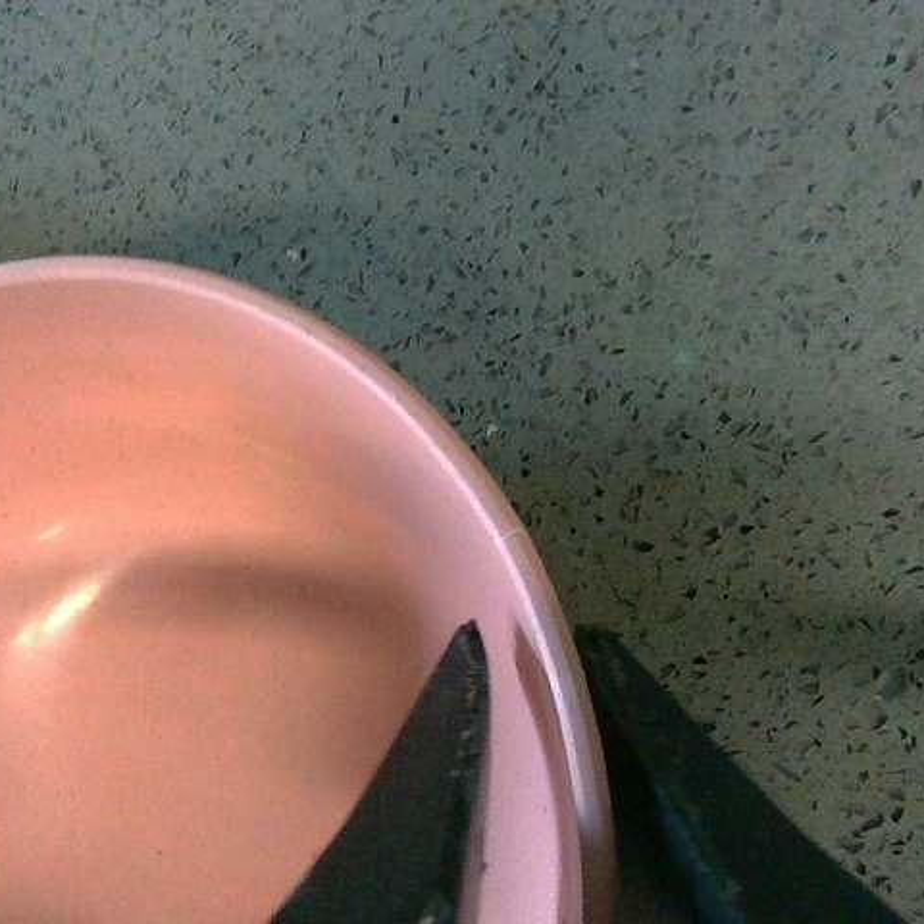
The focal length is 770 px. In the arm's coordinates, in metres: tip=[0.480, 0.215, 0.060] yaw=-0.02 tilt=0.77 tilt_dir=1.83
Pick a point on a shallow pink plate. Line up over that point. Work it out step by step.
Shallow pink plate: pixel (158, 553)
Going straight down, the gripper lands at: (500, 643)
Error right in the picture ≈ -0.065 m
Error up in the picture ≈ 0.015 m
Picture right, in the arm's axes = (cos(yaw), sin(yaw)) = (cos(-0.02), sin(-0.02)) = (1.000, -0.020)
Picture up, in the arm's axes = (-sin(yaw), cos(yaw)) = (0.020, 1.000)
Move = error right * picture right + error up * picture up = -0.065 * (1.000, -0.020) + 0.015 * (0.020, 1.000) = (-0.065, 0.016) m
Goal = tip + move = (0.480, 0.215) + (-0.065, 0.016) = (0.415, 0.231) m
Distance to move = sqrt((-0.065)^2 + 0.016^2) = 0.067 m
Lined up to begin with (within 0.02 m)? 0.067 >= 0.02, so no
